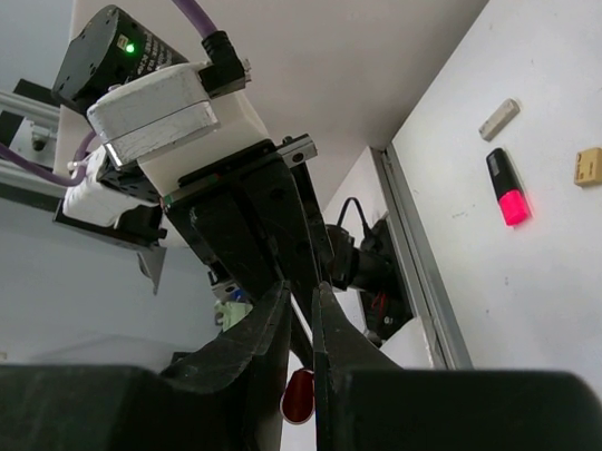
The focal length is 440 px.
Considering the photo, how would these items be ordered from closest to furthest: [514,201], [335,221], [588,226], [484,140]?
1. [588,226]
2. [514,201]
3. [484,140]
4. [335,221]

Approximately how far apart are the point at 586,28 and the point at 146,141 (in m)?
0.498

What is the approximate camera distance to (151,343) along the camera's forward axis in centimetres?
276.0

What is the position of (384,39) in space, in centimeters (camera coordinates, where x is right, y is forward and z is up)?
(13.7, 71.8, 30.7)

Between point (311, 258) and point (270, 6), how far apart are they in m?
0.582

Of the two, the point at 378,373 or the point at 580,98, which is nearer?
the point at 378,373

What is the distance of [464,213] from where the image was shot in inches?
21.77

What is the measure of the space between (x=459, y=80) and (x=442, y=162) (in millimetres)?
128

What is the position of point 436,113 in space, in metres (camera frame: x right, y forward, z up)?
(0.212, 0.678, 0.176)

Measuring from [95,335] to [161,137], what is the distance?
2.861 metres

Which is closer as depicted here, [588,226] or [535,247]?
[588,226]

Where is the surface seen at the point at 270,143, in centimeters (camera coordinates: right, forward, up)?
(-1.5, 21.2, 4.0)

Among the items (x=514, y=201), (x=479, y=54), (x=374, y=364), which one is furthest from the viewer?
(x=479, y=54)

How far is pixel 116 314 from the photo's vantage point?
2731mm

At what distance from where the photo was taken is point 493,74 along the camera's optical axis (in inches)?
22.74

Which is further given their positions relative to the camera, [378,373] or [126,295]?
[126,295]

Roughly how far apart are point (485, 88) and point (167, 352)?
2.647 meters

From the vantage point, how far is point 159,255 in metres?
1.126

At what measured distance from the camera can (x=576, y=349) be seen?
0.366m

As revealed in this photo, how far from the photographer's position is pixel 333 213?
928 millimetres

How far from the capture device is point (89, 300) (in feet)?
8.867

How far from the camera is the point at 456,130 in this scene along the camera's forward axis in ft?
2.027

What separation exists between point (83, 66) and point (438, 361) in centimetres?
47.4
